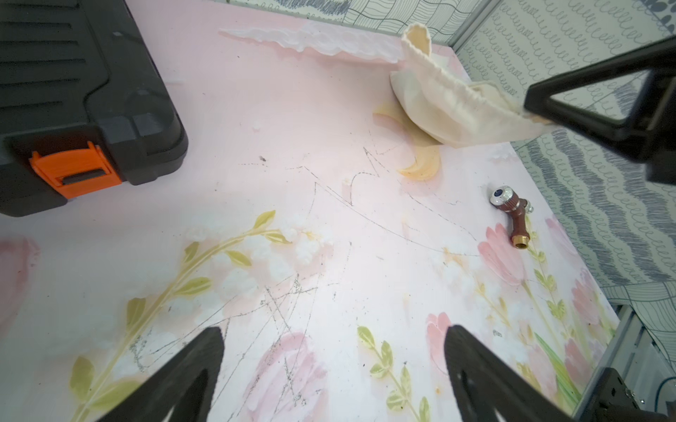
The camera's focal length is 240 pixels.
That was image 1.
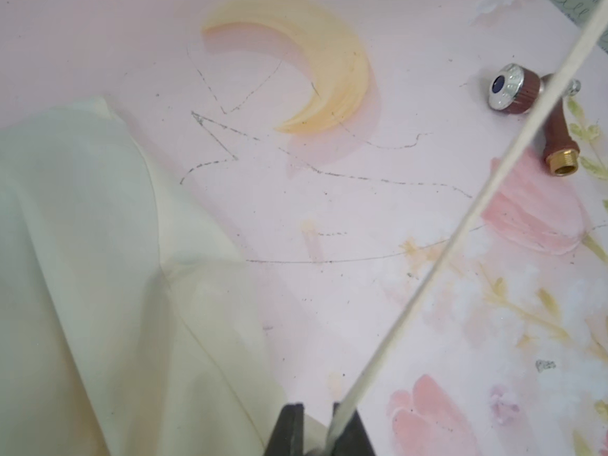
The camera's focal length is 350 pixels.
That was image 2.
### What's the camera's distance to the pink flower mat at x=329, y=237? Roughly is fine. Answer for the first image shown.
29 centimetres

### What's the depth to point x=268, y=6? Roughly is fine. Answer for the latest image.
33 centimetres

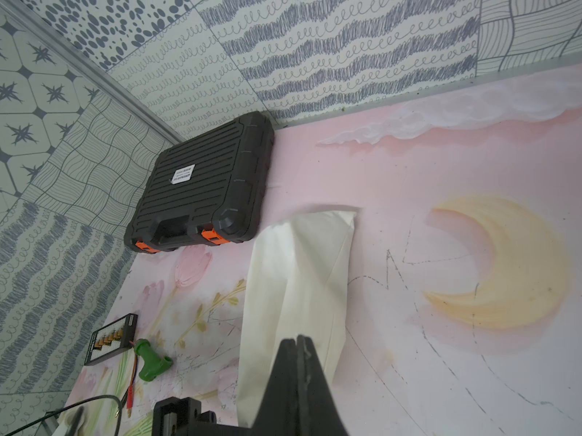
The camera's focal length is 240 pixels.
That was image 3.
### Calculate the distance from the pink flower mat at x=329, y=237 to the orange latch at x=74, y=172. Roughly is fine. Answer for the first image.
22 centimetres

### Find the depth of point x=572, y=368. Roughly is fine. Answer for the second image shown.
26 centimetres

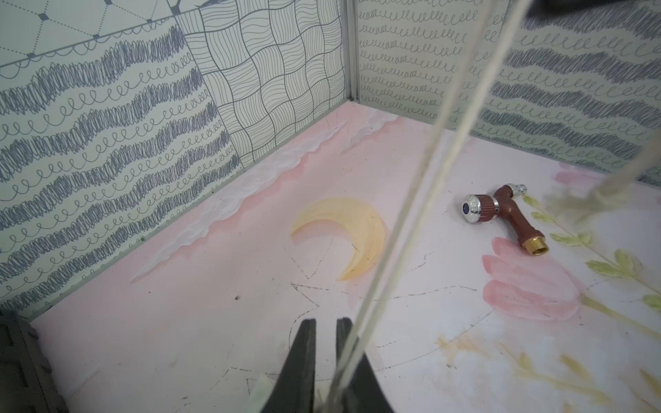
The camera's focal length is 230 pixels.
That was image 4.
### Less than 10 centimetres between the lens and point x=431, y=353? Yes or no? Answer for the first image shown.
no

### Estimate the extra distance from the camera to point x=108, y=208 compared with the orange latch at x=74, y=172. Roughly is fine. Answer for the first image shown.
4 centimetres

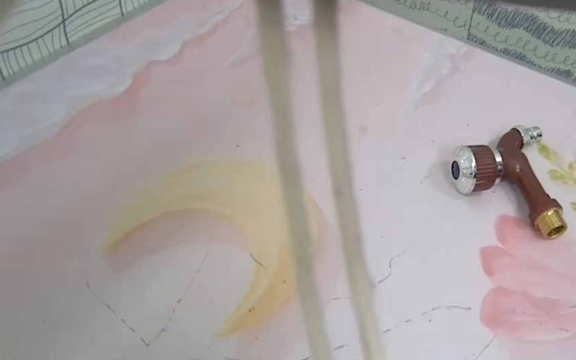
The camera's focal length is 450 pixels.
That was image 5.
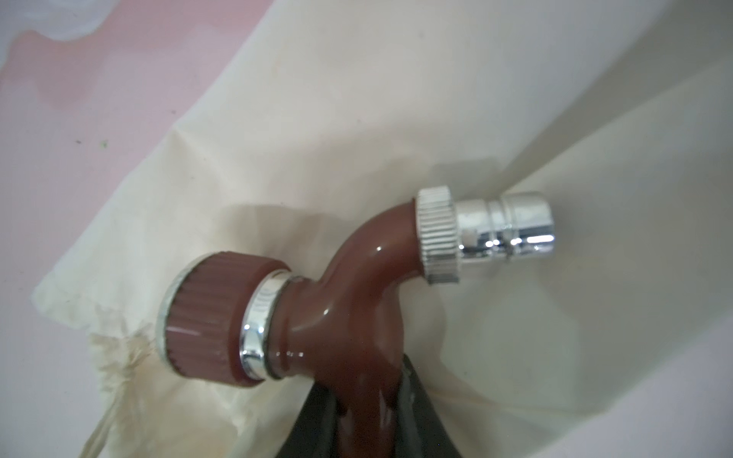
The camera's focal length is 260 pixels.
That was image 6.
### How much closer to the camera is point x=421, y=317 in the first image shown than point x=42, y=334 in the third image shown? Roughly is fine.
28 centimetres

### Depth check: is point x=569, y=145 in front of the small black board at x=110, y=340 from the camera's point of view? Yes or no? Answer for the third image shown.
yes

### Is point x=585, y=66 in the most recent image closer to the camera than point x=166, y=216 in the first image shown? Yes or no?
yes

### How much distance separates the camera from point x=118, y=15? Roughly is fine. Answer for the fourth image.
31 centimetres

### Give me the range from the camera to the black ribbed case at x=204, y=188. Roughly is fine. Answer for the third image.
51 centimetres

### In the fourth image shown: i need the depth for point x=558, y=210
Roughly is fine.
34 centimetres

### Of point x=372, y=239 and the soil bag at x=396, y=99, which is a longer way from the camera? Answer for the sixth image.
the soil bag at x=396, y=99

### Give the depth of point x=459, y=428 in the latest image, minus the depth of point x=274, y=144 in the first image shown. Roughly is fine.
-20 centimetres

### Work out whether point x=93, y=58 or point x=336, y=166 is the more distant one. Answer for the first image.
point x=336, y=166

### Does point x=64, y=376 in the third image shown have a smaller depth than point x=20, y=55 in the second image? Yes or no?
no

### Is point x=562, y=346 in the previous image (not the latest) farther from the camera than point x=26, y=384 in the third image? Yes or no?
no

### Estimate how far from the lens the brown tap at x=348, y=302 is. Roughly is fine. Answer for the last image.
7 centimetres

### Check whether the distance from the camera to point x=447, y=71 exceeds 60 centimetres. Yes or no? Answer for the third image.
no

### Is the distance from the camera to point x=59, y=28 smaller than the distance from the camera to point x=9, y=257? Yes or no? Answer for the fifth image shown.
no

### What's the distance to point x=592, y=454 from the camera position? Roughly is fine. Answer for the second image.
24 centimetres

